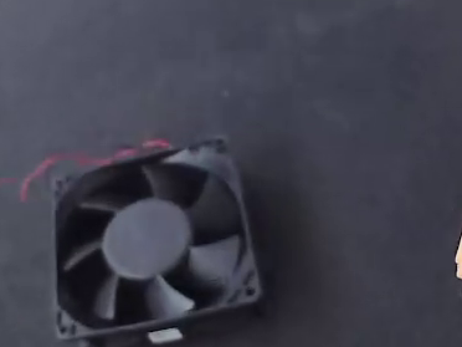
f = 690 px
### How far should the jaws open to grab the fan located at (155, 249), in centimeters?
8.9 cm

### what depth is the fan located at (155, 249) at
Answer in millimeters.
302 mm

